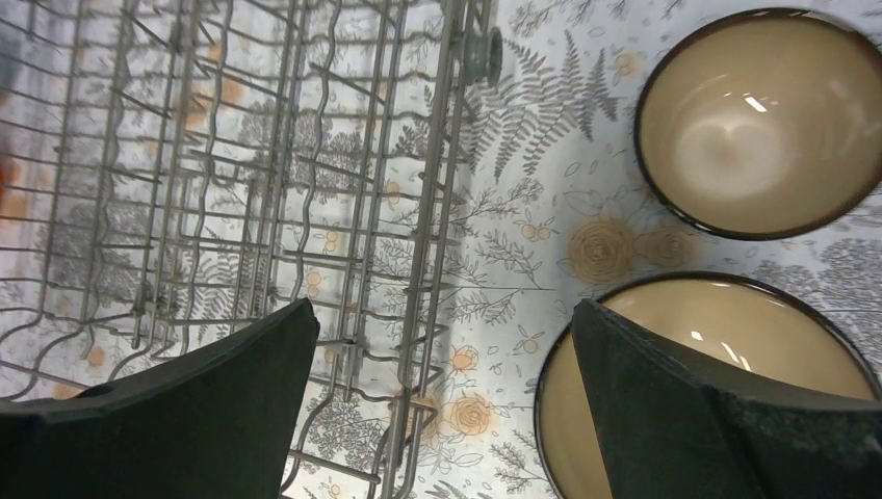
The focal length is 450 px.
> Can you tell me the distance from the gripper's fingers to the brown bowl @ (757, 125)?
The gap from the gripper tips to the brown bowl @ (757, 125) is around 23.0 cm.
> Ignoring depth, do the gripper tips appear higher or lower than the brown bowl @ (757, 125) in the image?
In the image, the gripper tips appear lower than the brown bowl @ (757, 125).
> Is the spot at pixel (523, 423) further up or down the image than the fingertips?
In the image, the spot at pixel (523, 423) appears further down.
